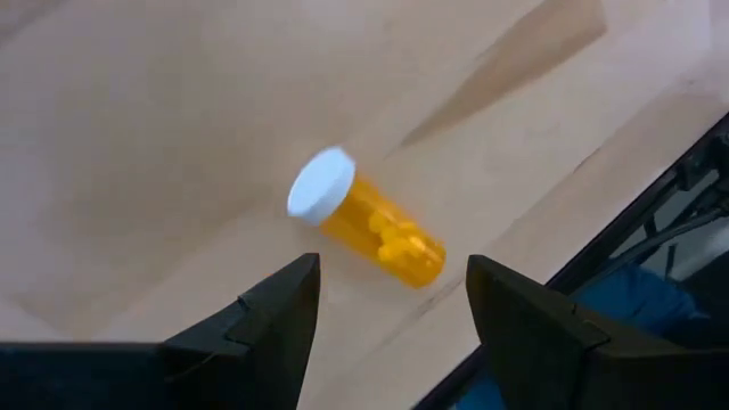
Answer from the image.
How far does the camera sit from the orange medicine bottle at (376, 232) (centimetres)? 13.4
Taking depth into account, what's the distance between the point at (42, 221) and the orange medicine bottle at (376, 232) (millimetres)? 104
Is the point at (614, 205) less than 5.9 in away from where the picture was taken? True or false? False.
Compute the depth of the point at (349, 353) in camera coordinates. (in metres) 0.170
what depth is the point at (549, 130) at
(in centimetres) 17.5
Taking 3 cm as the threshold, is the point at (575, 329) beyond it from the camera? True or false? True.
